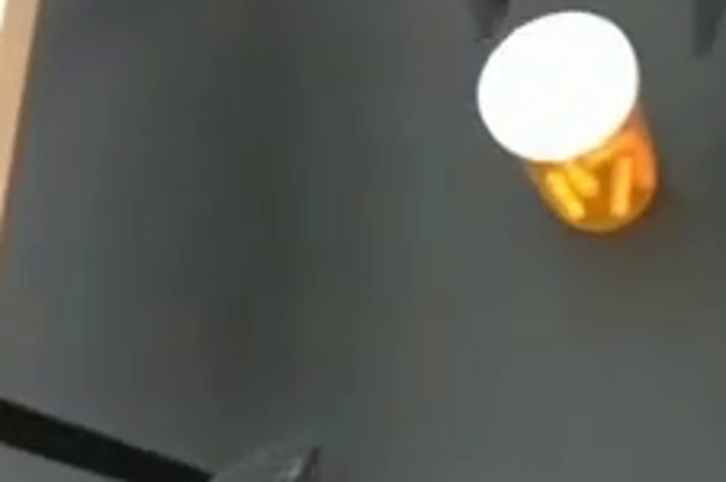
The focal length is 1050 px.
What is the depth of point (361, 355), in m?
0.370
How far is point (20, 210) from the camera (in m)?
0.448
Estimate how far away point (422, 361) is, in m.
0.362
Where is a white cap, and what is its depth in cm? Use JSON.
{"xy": [560, 81], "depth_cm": 30.0}
